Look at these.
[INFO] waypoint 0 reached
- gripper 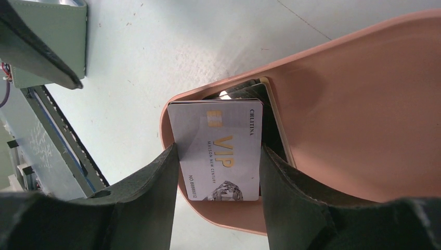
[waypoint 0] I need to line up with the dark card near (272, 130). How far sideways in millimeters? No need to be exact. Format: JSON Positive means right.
{"right_mm": 36}
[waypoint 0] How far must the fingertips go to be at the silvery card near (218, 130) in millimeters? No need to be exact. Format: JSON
{"value_mm": 18}
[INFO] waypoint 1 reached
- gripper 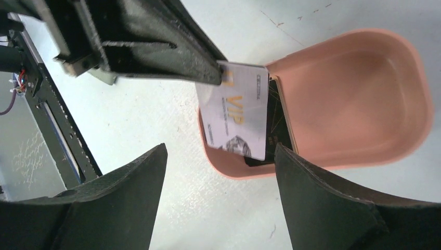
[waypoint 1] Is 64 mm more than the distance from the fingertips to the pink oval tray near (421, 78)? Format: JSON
{"value": false}
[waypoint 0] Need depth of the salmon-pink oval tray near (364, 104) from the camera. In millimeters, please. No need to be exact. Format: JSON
{"value_mm": 120}
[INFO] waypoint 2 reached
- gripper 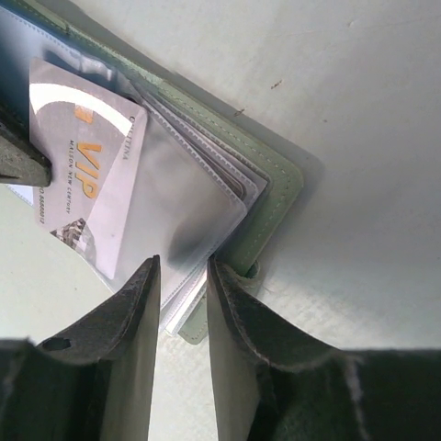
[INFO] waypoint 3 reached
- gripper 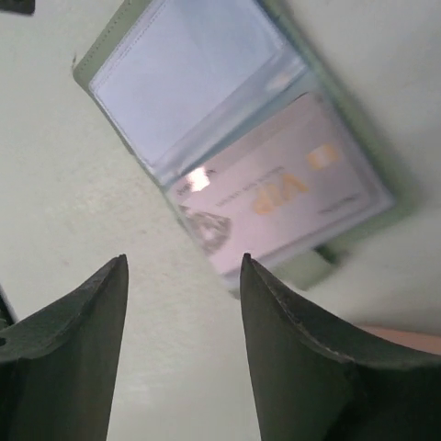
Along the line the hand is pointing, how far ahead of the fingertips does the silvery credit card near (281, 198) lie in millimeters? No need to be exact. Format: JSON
{"value_mm": 40}
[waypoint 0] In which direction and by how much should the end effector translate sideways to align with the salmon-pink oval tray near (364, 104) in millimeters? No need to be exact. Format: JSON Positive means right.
{"right_mm": 78}
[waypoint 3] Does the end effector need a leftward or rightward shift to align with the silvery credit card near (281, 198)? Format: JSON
{"value": "right"}
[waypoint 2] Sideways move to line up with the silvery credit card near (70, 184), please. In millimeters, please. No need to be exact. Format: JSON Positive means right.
{"right_mm": -48}
